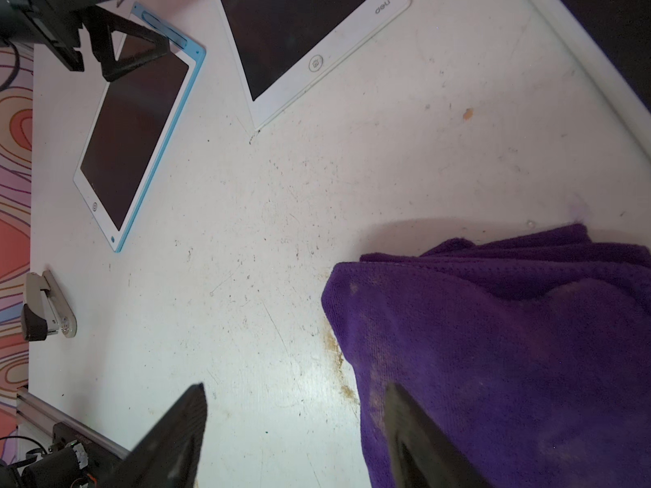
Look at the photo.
Please determine how far apart the cloth near [532, 338] and the surface at [590, 457] are. Answer in a sentence.
Answer: The distance of the cloth near [532, 338] from the surface at [590, 457] is about 5.0 cm.
please estimate depth for the cloth near [532, 338]
Answer in a sentence.
Answer: The distance from the camera to the cloth near [532, 338] is 13.6 cm.
From the surface at [608, 409], how far is the surface at [188, 396]? Answer in a sentence.
Answer: The actual distance between the surface at [608, 409] and the surface at [188, 396] is close to 16.7 cm.
From this vantage point, how far off is the surface at [180, 124]? Answer in a sentence.
Answer: From the viewpoint of this photo, the surface at [180, 124] is 32.7 cm away.
what is distance of the surface at [608, 409] to the camera
Answer in a sentence.
Answer: From the viewpoint of this photo, the surface at [608, 409] is 12.5 cm away.
What's the distance between the surface at [91, 430] and the surface at [180, 124]? Answer in a sentence.
Answer: Going straight from the surface at [91, 430] to the surface at [180, 124] covers 44.6 cm.
